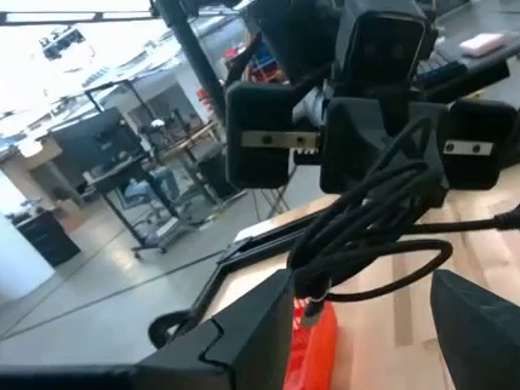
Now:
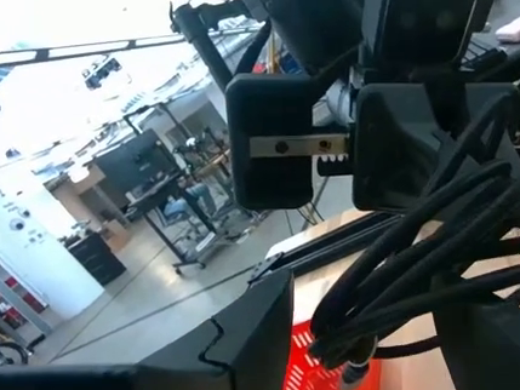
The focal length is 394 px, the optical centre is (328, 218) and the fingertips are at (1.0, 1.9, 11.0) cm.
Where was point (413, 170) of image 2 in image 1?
[366, 165]
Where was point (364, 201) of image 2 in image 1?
[329, 186]
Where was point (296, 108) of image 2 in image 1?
[280, 110]
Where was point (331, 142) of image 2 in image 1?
[306, 138]
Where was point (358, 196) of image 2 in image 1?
[324, 182]
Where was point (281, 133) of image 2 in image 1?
[267, 129]
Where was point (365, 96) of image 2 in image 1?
[334, 106]
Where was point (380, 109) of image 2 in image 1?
[344, 117]
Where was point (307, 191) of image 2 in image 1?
[284, 176]
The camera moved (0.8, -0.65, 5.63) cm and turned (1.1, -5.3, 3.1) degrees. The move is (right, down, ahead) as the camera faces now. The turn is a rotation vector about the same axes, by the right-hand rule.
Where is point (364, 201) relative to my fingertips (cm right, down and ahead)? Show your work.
Match in image 1: (329, 186)
Lens distortion: small
With the camera's turn undone = (329, 186) rotated by (-1.1, 5.3, -3.1) degrees = (364, 192)
Parallax in y = 192 - 201 = -9 px, too small to triangulate
Depth by eye ≈ 18.6 cm
Right of the camera = (x - centre x) · depth / focal length = (364 - 328) · 18.6 / 394 = 1.7 cm
Down from the camera = (y - centre y) · depth / focal length = (201 - 218) · 18.6 / 394 = -0.8 cm
Offset = (right, down, depth) - fingertips = (1.7, -0.8, 18.6) - (1.0, 1.9, 11.0) = (0.7, -2.7, 7.6) cm
Between the fingers? no
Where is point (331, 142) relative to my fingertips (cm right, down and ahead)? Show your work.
Match in image 1: (306, 138)
Lens distortion: small
With the camera's turn undone = (306, 138) rotated by (-1.1, 5.3, -3.1) degrees = (338, 146)
Parallax in x = 338 - 331 = 7 px, too small to triangulate
Depth by eye ≈ 18.3 cm
Right of the camera = (x - centre x) · depth / focal length = (331 - 328) · 18.3 / 394 = 0.1 cm
Down from the camera = (y - centre y) · depth / focal length = (142 - 218) · 18.3 / 394 = -3.5 cm
Offset = (right, down, depth) - fingertips = (0.1, -3.5, 18.3) - (1.0, 1.9, 11.0) = (-0.9, -5.4, 7.3) cm
Between the fingers? no
